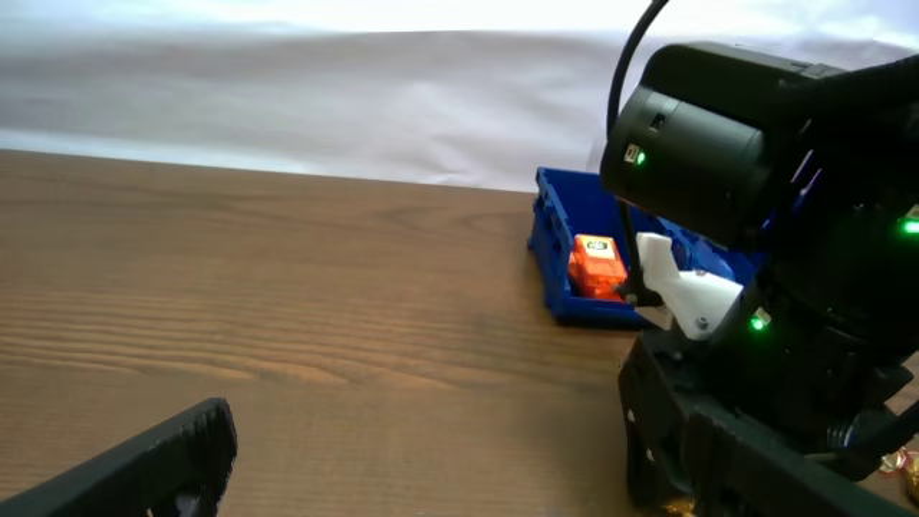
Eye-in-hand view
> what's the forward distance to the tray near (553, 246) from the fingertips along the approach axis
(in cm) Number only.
31.7
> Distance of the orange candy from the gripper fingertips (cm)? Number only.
32.4
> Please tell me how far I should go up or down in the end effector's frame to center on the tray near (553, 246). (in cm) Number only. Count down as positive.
+10.3
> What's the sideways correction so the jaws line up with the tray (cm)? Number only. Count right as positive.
+7.4
